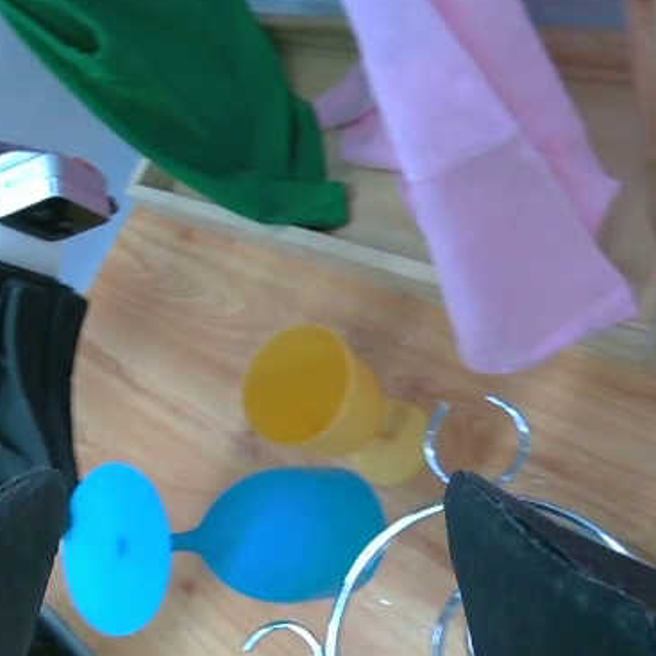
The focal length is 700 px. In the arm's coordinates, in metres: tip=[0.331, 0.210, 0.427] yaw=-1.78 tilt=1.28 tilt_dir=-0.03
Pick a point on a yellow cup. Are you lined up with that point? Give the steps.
Yellow cup: pixel (313, 397)
Going straight down, the gripper lands at: (568, 609)
Gap right in the picture ≈ -0.140 m
Gap up in the picture ≈ 0.147 m
Picture right, in the arm's axes = (cos(yaw), sin(yaw)) = (cos(-1.78), sin(-1.78)) = (-0.208, -0.978)
Picture up, in the arm's axes = (-sin(yaw), cos(yaw)) = (0.978, -0.208)
Move = gap right × picture right + gap up × picture up = -0.140 × (-0.208, -0.978) + 0.147 × (0.978, -0.208) = (0.173, 0.106) m
Target = tip + move = (0.331, 0.210) + (0.173, 0.106) = (0.504, 0.316) m
Length of the move = √(0.173² + 0.106²) = 0.203 m
Lined up (within 0.02 m)? 0.203 ≥ 0.02, so no
